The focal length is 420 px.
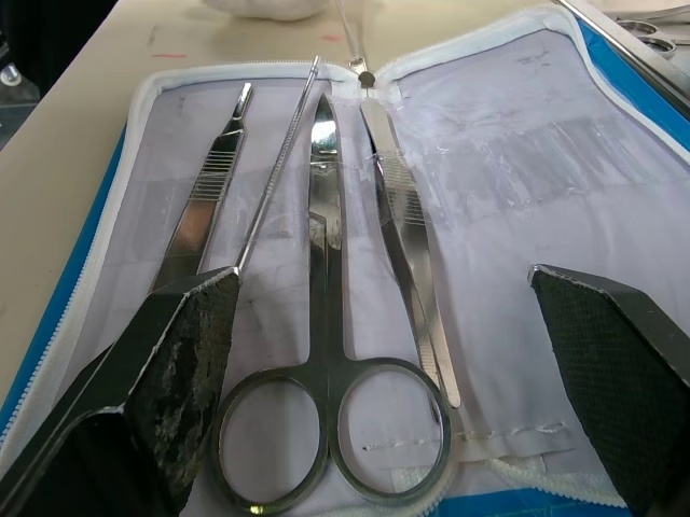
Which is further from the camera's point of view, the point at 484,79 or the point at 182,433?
the point at 484,79

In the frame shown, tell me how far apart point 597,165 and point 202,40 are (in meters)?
0.180

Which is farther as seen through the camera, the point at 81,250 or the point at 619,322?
the point at 81,250

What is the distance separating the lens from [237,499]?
0.237 feet

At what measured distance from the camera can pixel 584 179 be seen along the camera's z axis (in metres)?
0.113

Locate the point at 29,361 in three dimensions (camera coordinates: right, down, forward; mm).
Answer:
(-69, 23, 92)

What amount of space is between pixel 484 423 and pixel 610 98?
4.50 inches

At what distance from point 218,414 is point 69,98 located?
6.05 inches

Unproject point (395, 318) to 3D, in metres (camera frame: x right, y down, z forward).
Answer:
(0.011, 0.014, 0.095)

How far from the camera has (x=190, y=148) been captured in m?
0.134

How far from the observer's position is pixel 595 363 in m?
0.077

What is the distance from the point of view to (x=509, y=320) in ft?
0.305

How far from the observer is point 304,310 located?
98 millimetres

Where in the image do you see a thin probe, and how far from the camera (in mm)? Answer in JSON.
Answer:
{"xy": [274, 172], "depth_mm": 125}

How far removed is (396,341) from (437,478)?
0.091 feet

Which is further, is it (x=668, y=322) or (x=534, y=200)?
(x=534, y=200)

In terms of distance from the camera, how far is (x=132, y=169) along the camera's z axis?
127mm

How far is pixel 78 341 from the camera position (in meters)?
0.088
